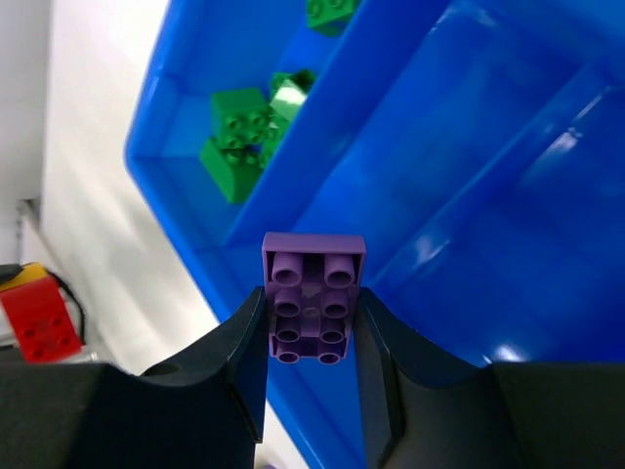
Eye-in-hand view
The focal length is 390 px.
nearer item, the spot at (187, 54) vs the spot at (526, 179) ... the spot at (526, 179)
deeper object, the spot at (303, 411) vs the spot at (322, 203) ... the spot at (322, 203)
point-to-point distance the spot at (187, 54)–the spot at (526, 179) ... 18.9 cm
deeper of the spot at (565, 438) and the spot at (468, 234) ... the spot at (468, 234)
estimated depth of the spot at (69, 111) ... 50.2 cm
